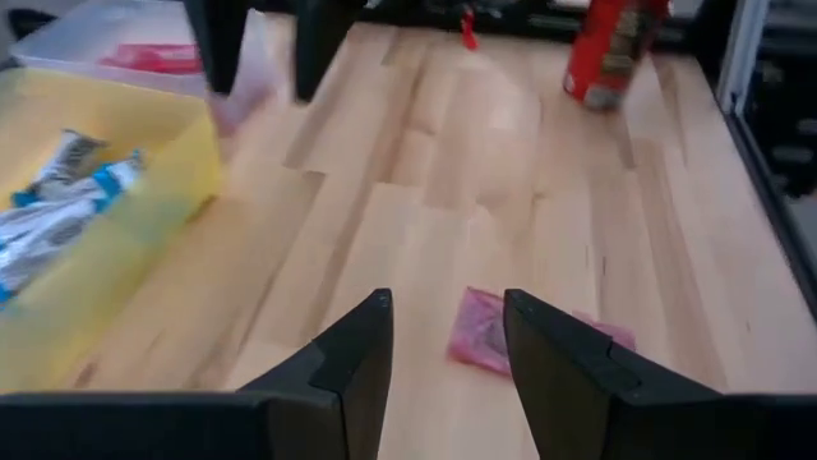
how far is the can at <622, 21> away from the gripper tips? Measured at the fingertips, my distance to the can at <622, 21> is 35.1 cm.
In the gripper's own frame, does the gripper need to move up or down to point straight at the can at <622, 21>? For pointing at the can at <622, 21>, the required vertical shift in the tool frame is up.
